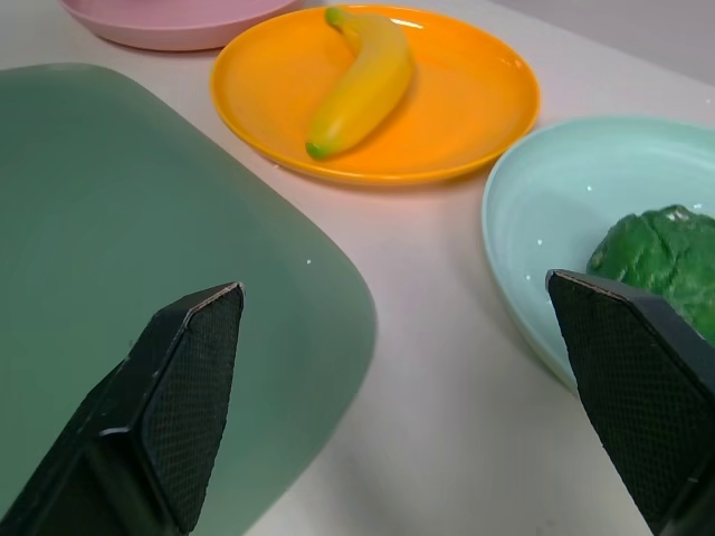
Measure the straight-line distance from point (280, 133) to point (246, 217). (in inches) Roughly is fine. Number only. 3
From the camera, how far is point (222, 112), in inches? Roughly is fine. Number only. 10
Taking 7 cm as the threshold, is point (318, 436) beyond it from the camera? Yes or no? Yes
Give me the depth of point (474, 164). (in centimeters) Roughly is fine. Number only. 23
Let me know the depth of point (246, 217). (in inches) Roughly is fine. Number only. 9
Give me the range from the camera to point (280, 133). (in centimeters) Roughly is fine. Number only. 26
